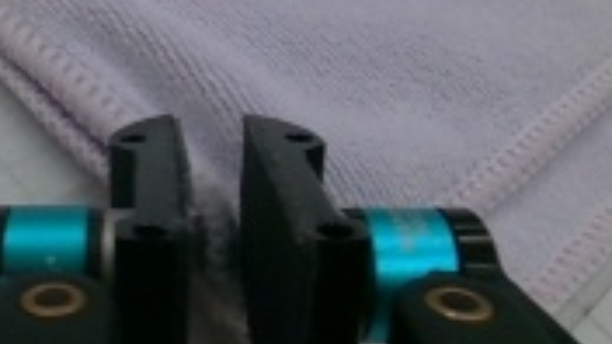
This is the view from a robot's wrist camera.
Q: distance between the spot at (43, 130) and the spot at (519, 29), in cm?
9.8
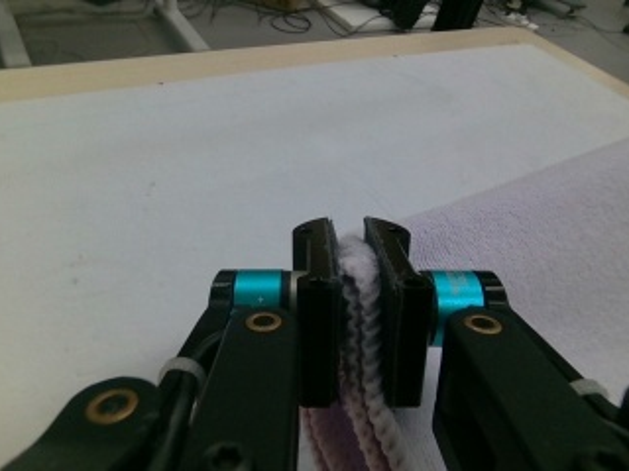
Q: distance between the spot at (344, 138) and the spot at (240, 232), in cm?
10.5
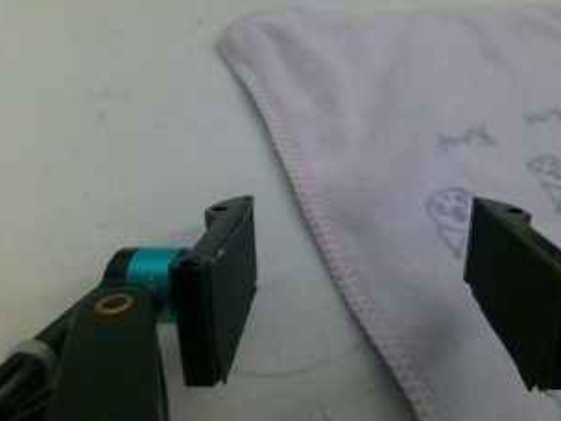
Q: distance between the spot at (155, 21) and the spot at (525, 148), in cm?
15.9
